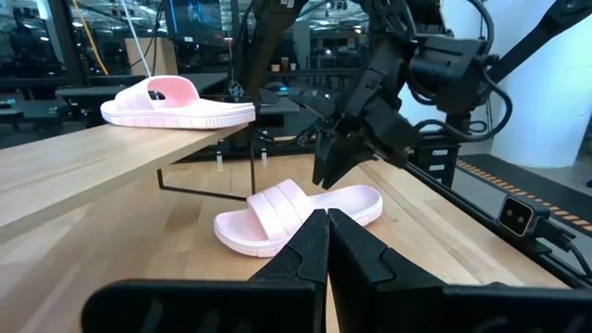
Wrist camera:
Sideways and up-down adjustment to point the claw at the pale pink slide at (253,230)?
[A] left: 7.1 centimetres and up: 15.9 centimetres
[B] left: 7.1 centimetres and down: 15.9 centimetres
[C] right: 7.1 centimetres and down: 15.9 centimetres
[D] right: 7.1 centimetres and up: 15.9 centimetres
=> B
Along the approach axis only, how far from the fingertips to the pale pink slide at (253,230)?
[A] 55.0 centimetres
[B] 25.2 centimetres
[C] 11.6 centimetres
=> B
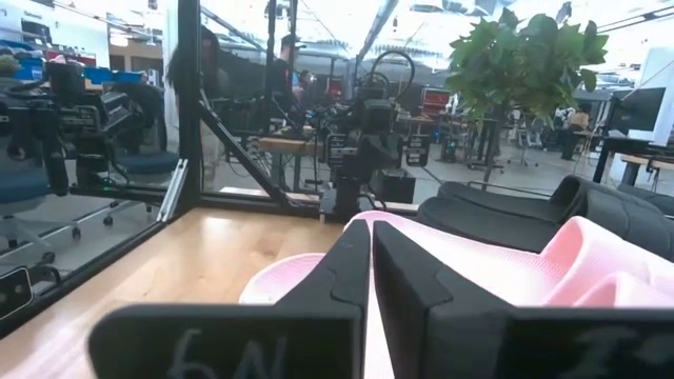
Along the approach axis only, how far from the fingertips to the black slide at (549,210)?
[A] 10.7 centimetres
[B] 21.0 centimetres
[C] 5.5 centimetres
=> B
